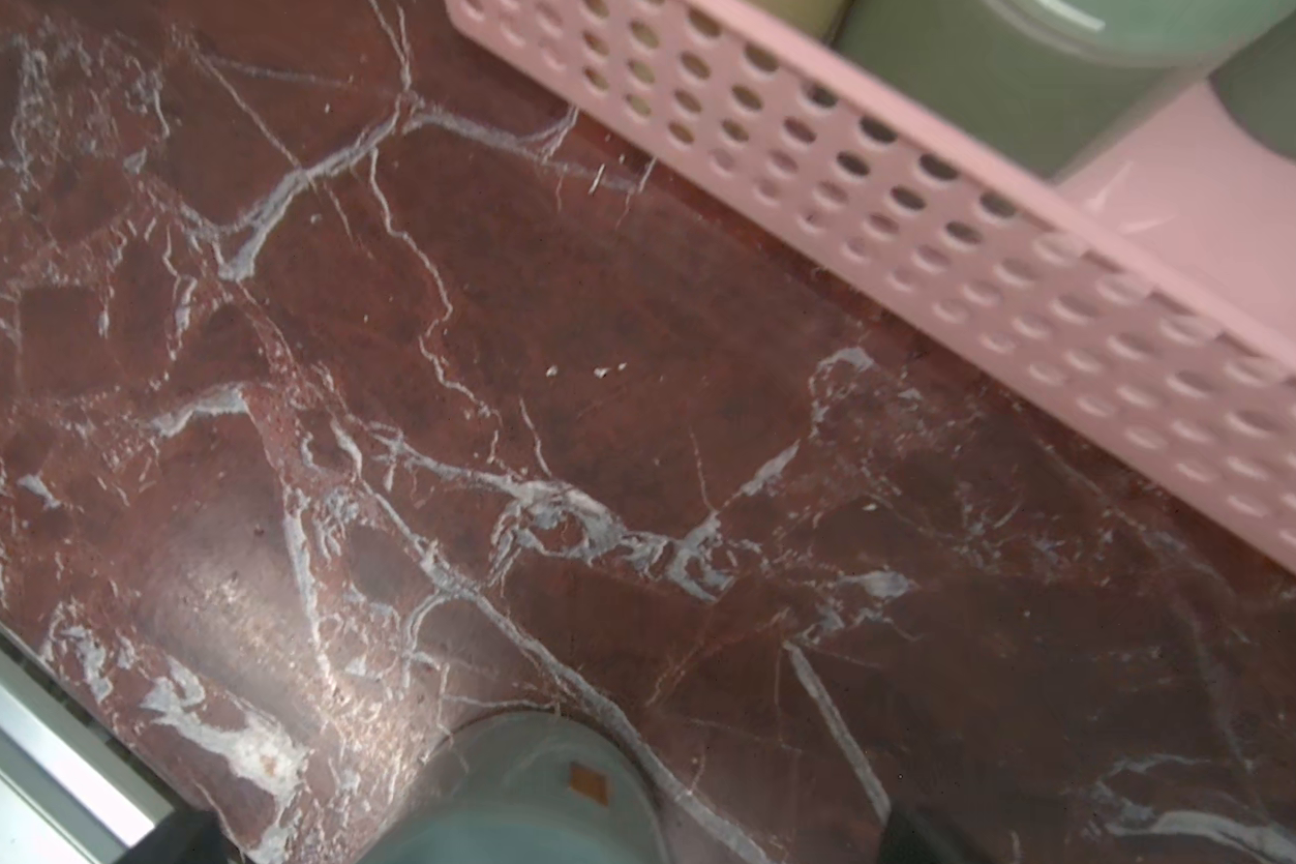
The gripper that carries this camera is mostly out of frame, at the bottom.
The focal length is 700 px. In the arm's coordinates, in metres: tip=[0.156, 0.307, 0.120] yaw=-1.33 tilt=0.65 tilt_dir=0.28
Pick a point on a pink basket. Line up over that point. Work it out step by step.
Pink basket: pixel (863, 189)
Where the gripper would land: (559, 763)
Offset right in the image ≈ 0.073 m
Offset up in the image ≈ 0.121 m
Image right, in the arm's axes = (cos(yaw), sin(yaw)) = (cos(-1.33), sin(-1.33)) = (0.238, -0.971)
Image up, in the arm's axes = (-sin(yaw), cos(yaw)) = (0.971, 0.238)
Move = offset right · image right + offset up · image up = 0.073 · (0.238, -0.971) + 0.121 · (0.971, 0.238) = (0.135, -0.042) m
Goal = tip + move = (0.156, 0.307) + (0.135, -0.042) = (0.291, 0.265) m
Length of the move = √(0.135² + (-0.042)²) = 0.141 m
Lined up before the move (within 0.02 m)? 0.141 ≥ 0.02, so no
